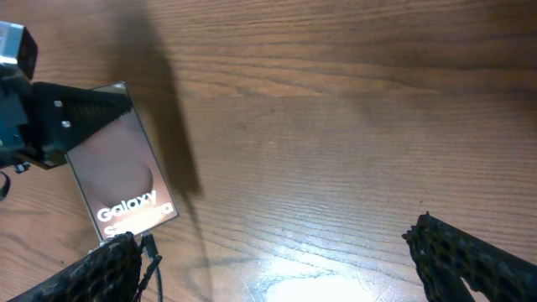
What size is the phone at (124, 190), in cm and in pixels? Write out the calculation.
Actual size ≈ 11.3 cm
Edge pixels: (99, 130), (142, 232)
Apparent size = √((142 − 99)² + (232 − 130)²) = 111 px
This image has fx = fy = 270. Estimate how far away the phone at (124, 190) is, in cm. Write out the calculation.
Depth = focal length × actual size ÷ apparent size = 270 × 11.3 ÷ 111 = 27.5 cm
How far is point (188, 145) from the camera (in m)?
0.343
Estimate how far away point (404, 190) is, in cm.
25.2
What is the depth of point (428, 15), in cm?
25.6
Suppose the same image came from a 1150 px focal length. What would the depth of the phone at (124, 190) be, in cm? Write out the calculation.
Depth = focal length × actual size ÷ apparent size = 1150 × 11.3 ÷ 111 = 117.1 cm
